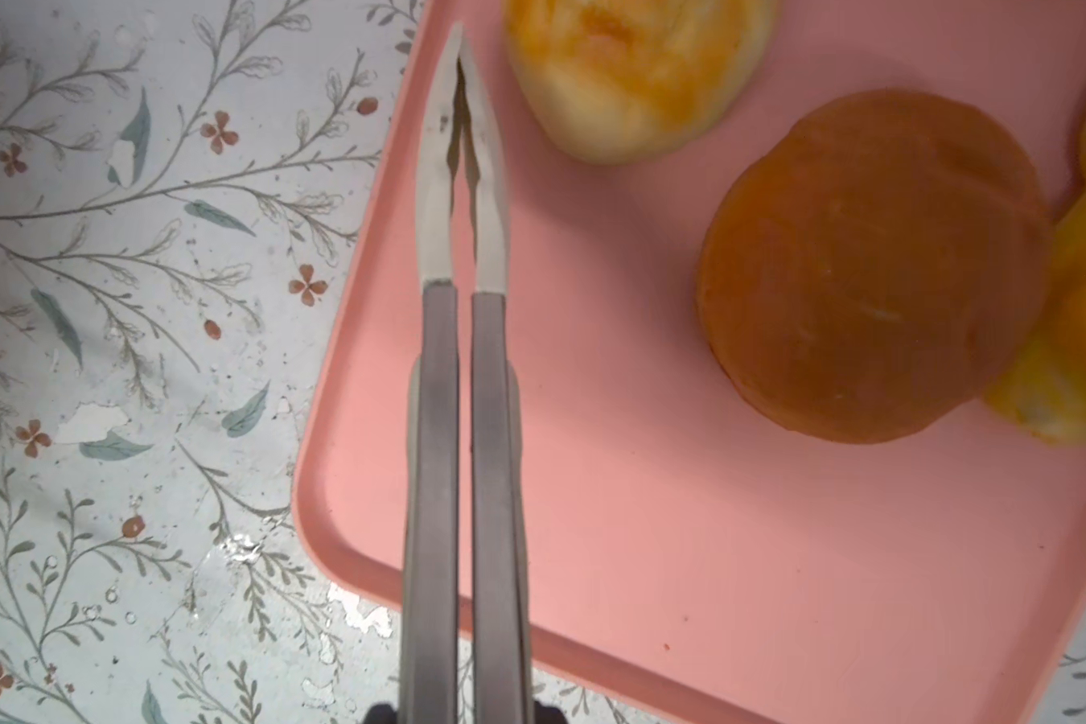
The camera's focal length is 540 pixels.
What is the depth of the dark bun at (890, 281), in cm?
14.6
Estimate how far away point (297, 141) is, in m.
0.202
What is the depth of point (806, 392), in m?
0.158
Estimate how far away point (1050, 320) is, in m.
0.163
